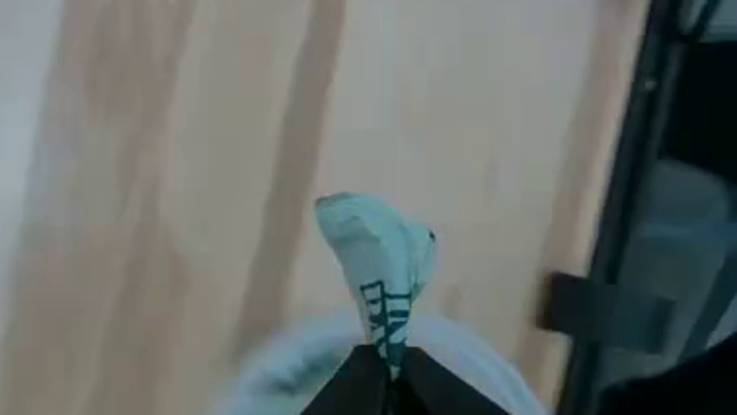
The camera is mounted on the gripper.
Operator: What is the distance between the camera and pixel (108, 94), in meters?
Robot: Roughly 0.24 m
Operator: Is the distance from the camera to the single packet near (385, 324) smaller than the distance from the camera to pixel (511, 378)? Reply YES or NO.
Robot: YES
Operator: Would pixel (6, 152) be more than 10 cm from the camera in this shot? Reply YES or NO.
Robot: YES
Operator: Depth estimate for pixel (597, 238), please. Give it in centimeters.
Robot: Roughly 29 cm
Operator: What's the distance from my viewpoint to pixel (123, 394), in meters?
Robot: Roughly 0.24 m
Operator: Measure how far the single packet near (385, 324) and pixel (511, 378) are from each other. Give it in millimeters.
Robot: Roughly 190 mm
